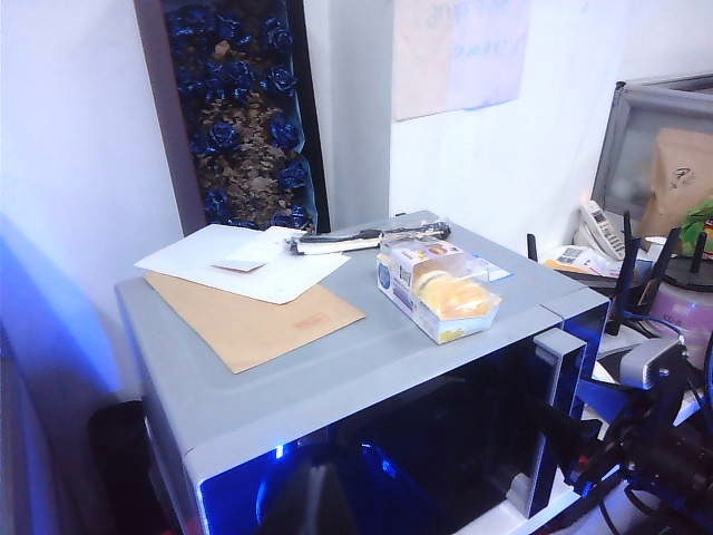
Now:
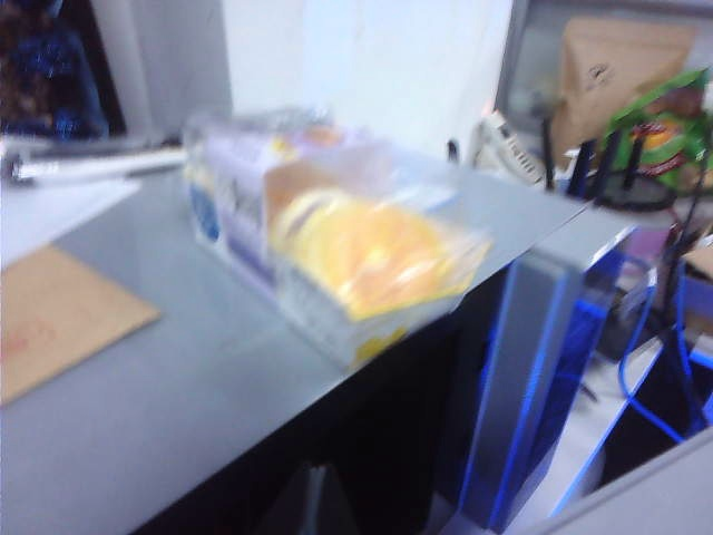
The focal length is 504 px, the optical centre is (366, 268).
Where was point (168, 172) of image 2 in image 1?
[361, 251]
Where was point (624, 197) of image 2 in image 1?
[687, 279]
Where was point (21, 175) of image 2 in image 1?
[299, 250]
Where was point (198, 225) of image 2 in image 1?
[379, 280]
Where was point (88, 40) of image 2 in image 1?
[314, 167]
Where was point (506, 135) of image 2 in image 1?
[598, 220]
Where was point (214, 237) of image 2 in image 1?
[387, 287]
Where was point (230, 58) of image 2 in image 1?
[391, 175]
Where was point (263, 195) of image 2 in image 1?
[412, 273]
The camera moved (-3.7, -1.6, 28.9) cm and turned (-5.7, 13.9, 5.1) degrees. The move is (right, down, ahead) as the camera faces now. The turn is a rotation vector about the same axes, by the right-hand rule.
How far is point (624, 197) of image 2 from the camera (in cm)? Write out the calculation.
Match in image 1: (687, 279)
Lens distortion: small
With the camera's turn undone = (687, 279) rotated by (5.7, -13.9, -5.1) degrees = (534, 210)
Shift in x = 534 - 624 = -90 px
Pixels from centre = 534 - 366 = 168 px
Depth = (focal length · move right - pixels from centre · move ahead) / shift = (504 · (-3.7) - 168 · 28.9) / (-90) = (-1864.8 - 4855.2) / (-90) = -6720 / (-90) = 74.7 cm
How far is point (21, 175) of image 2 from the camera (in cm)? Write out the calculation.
Match in image 1: (299, 250)
Lens distortion: small
With the camera's turn undone = (299, 250) rotated by (5.7, -13.9, -5.1) degrees = (163, 209)
Shift in x = 163 - 21 = 142 px
Pixels from centre = 163 - 366 = -203 px
Depth = (focal length · move right - pixels from centre · move ahead) / shift = (504 · (-3.7) - (-203) · 28.9) / 142 = (-1864.8 - (-5866.7)) / 142 = 4001.9 / 142 = 28.2 cm
